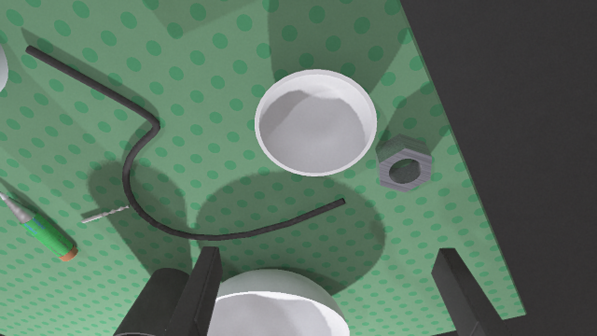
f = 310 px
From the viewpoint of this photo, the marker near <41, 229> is 312 millimeters away.
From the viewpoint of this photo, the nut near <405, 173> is 257 millimeters away.
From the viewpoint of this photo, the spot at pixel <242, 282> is 306 millimeters away.
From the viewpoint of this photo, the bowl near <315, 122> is 236 millimeters away.
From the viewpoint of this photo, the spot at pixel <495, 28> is 906 millimeters away.
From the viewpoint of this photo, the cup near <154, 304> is 324 millimeters away.
